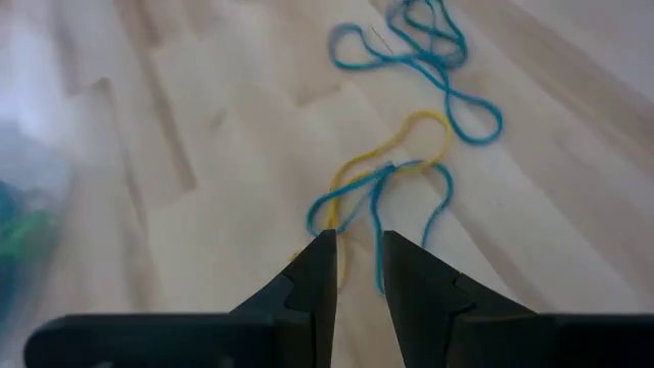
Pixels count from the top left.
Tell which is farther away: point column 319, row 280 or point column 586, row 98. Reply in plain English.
Point column 586, row 98 is farther.
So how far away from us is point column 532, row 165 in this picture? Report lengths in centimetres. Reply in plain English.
Estimated at 18.3 centimeters.
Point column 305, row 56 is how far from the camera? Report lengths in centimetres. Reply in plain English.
Its depth is about 25.0 centimeters.
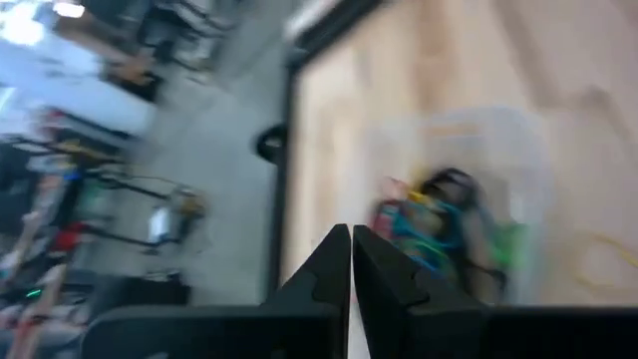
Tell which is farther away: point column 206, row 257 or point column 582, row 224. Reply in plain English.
Point column 206, row 257 is farther.
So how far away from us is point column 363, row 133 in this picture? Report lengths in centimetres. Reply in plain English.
Estimated at 40.4 centimeters.
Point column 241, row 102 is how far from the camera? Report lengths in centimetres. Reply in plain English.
Its depth is about 303.6 centimeters.
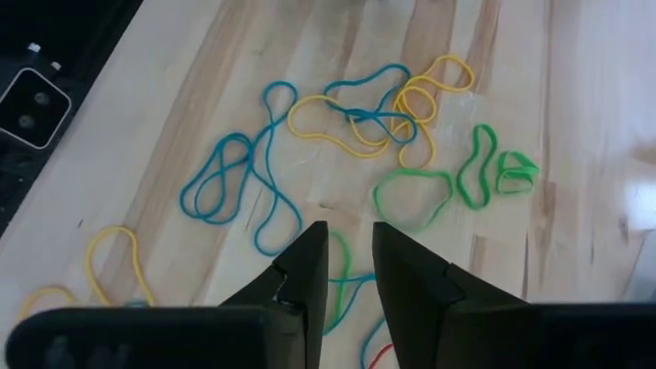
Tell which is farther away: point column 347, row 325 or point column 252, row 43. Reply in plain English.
Point column 252, row 43 is farther.
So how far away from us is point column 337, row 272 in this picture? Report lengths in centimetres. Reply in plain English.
Estimated at 23.7 centimeters.
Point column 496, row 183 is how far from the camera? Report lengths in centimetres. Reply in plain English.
Its depth is about 27.2 centimeters.
